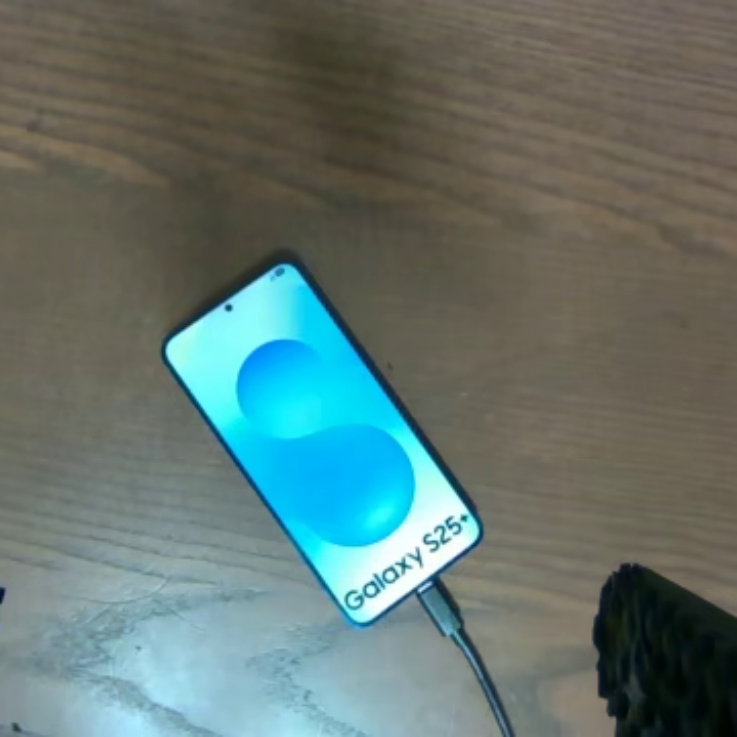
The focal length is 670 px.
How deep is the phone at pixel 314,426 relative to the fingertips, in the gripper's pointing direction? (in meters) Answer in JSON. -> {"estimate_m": 0.186}
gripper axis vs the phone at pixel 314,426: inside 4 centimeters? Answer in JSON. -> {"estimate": false}
